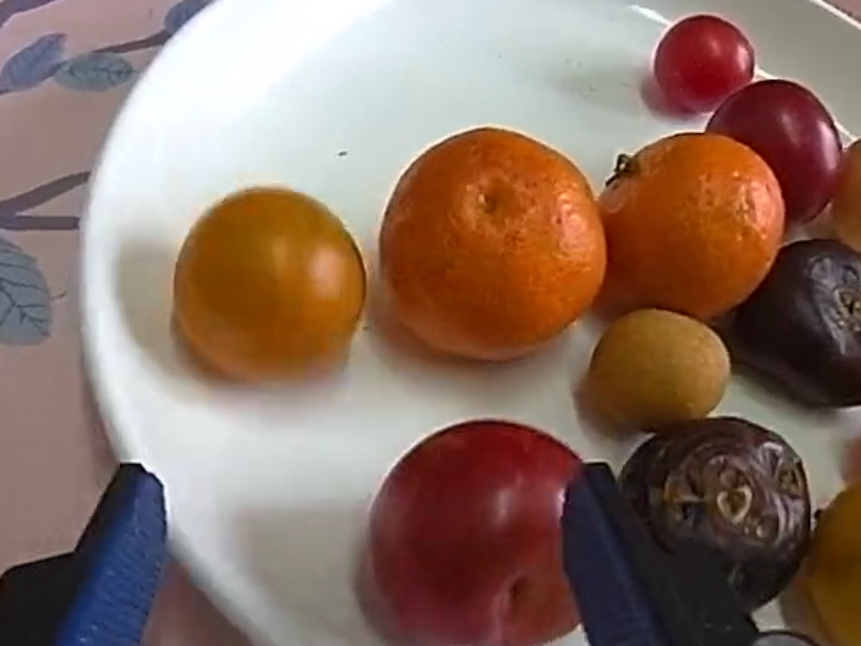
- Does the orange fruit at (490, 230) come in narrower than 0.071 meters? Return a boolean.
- true
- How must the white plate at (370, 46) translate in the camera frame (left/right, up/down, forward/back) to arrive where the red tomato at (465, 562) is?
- right 0.013 meters; down 0.107 meters; back 0.117 meters
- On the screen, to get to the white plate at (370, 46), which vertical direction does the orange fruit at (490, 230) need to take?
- up
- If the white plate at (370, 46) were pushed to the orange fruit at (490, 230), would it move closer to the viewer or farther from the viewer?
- closer
